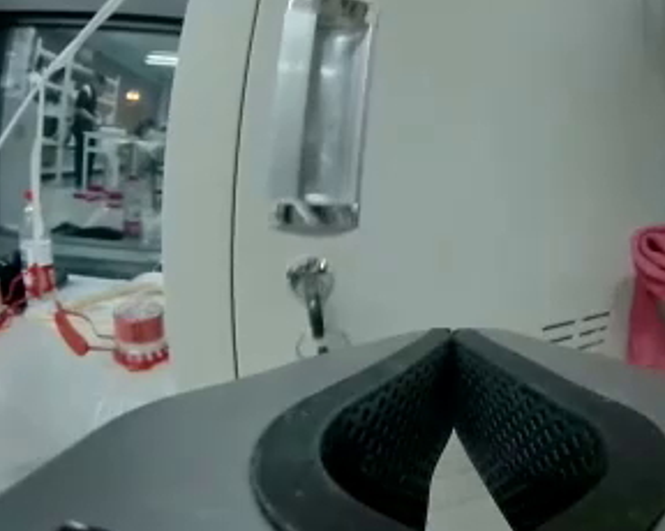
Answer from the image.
Find the depth of the locker door at [481, 12]. Tell me briefly.
Estimated at 5.4 inches.
From where this photo was taken, how far away is the handle at [322, 109]? Tell me briefly.
That's 5.8 inches.
The lock at [308, 294] is how far from the camera? Tell me briefly.
It's roughly 6.7 inches from the lens.
Report the depth value at the point at [280, 171]. Tell me briefly.
The camera is 6.0 inches from the point at [280, 171].
